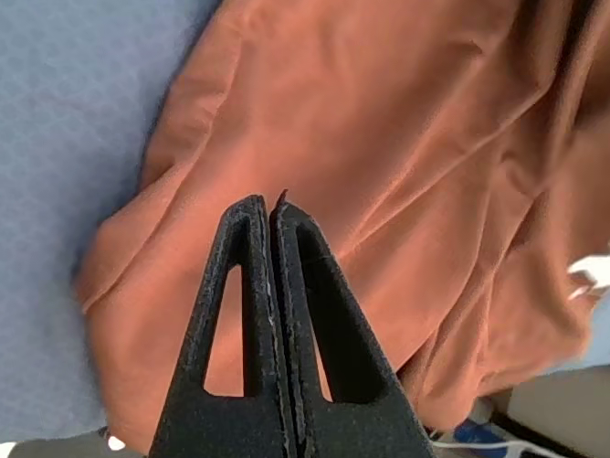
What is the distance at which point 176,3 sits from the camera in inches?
9.48

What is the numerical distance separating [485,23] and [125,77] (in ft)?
0.642

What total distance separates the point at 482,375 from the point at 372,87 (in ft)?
0.864

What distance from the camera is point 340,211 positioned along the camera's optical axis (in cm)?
29.7

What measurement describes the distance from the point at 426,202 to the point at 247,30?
0.155m

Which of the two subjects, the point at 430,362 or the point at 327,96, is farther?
the point at 430,362

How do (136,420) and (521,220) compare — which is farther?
(521,220)

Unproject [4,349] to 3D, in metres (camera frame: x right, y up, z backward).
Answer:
(-0.129, -0.052, -0.236)

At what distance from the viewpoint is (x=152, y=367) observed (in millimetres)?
257

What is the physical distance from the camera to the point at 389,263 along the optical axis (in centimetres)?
34.4

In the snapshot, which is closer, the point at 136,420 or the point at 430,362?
the point at 136,420

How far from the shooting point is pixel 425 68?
317mm

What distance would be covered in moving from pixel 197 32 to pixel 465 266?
0.727 feet

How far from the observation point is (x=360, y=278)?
0.333m

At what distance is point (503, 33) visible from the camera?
0.337 meters

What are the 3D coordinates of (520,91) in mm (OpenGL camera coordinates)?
(118, 77, -354)

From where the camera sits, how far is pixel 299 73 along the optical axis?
0.280 meters

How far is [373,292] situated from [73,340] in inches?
6.44

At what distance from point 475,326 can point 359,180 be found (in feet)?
0.586

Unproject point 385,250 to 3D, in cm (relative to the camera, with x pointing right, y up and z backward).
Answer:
(4.4, -1.2, -34.4)

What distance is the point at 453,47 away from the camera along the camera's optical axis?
322 millimetres
